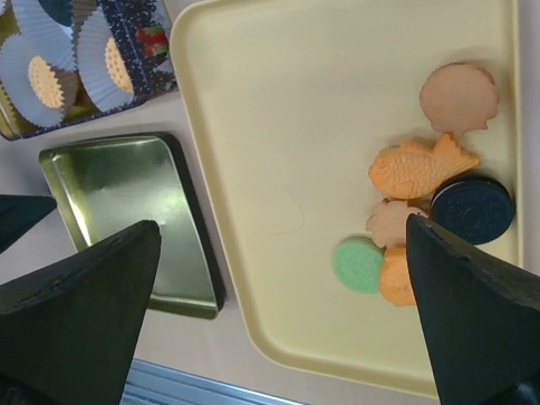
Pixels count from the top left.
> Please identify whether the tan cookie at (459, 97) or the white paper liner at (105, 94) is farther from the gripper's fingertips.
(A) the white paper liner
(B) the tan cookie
(A)
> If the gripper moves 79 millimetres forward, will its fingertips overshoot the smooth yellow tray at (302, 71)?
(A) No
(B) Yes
(A)
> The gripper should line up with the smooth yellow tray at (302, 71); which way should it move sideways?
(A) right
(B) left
(A)
